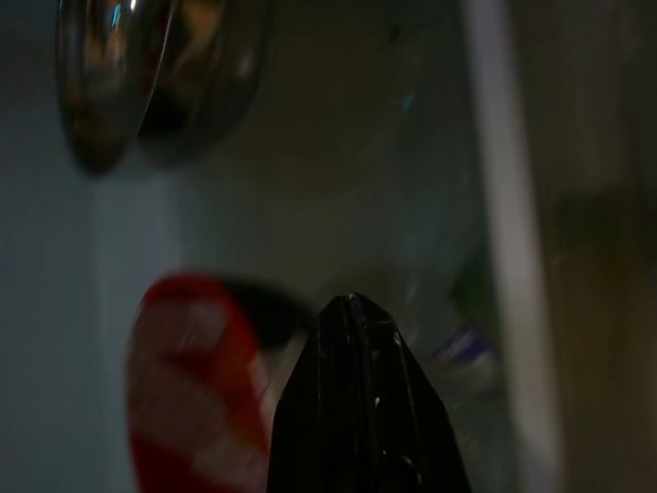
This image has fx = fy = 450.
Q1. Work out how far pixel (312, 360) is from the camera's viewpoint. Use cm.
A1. 8.3 cm

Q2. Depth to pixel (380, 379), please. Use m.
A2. 0.076 m

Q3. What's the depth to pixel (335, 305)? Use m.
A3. 0.100 m

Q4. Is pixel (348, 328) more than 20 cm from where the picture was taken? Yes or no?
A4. no

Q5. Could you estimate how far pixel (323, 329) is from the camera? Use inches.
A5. 3.5 in

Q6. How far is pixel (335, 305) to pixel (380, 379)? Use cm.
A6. 2.7 cm

